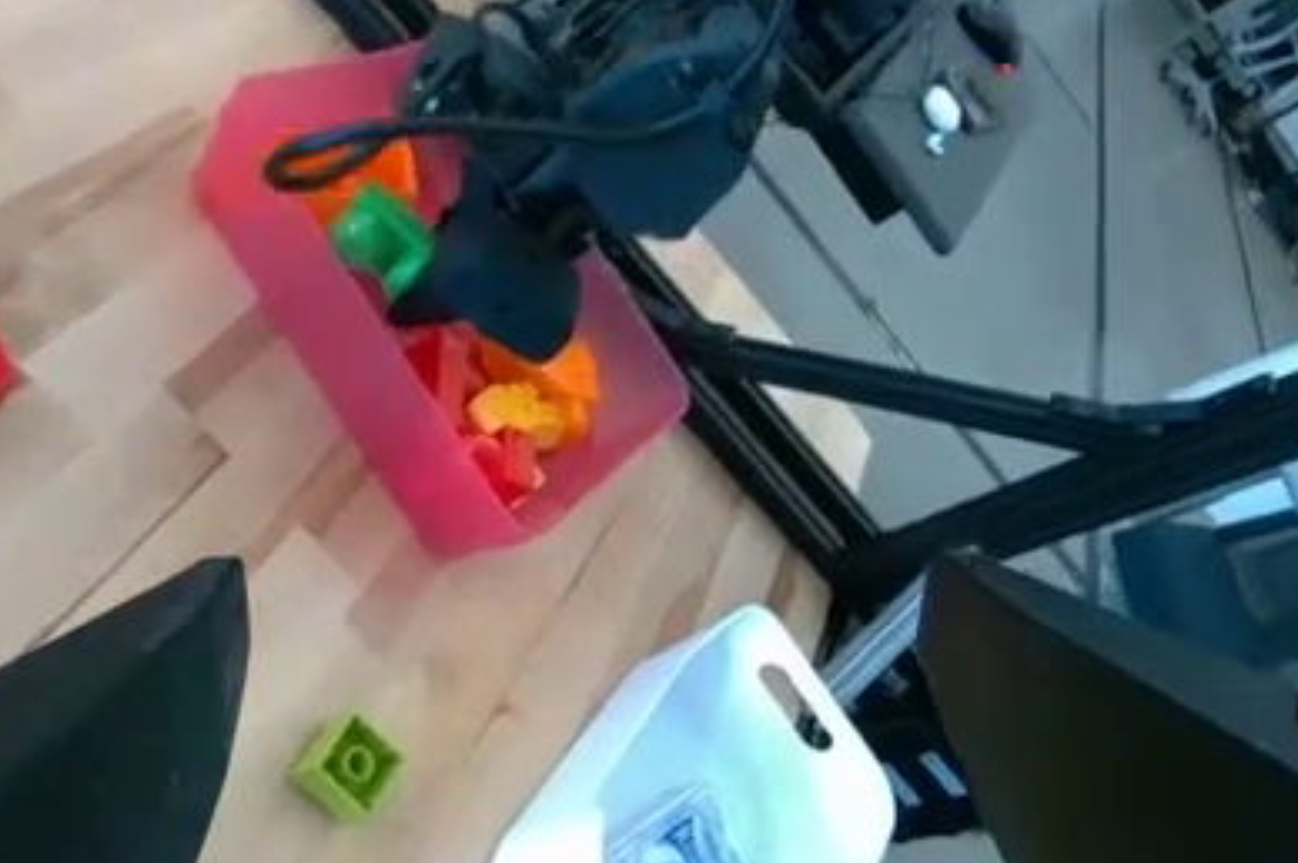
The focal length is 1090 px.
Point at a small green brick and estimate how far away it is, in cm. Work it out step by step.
Location: (342, 771)
Edge pixels: (318, 802), (382, 738)
Apparent size = √((382 - 318)² + (802 - 738)²) = 91 px
Physical size ≈ 3.7 cm
Distance from the camera = focal length × physical size / apparent size = 1090 × 3.7 / 91 = 44.3 cm
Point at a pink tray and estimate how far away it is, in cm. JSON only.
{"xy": [322, 309], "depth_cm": 50.8}
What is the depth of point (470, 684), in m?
0.521
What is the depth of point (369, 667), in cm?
49.0
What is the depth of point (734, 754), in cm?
57.7
